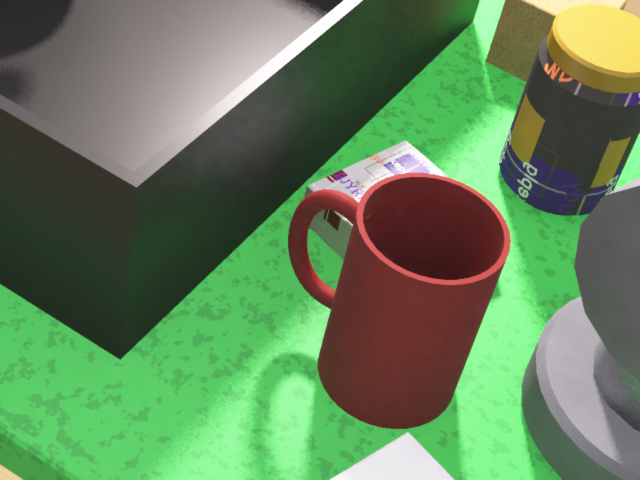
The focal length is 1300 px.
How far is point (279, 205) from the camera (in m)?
0.75
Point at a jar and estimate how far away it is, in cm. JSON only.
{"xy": [576, 112], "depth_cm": 72.8}
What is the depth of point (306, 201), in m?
0.64
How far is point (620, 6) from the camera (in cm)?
85.7
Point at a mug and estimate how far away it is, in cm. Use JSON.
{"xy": [396, 312], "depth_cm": 59.4}
